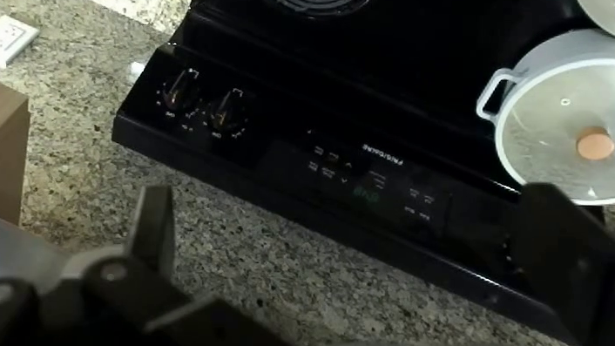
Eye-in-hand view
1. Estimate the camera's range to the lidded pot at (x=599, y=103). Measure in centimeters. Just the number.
92.3
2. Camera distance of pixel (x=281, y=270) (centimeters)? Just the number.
89.9
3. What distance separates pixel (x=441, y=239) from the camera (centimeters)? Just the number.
94.9
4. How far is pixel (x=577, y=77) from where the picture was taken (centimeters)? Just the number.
90.3
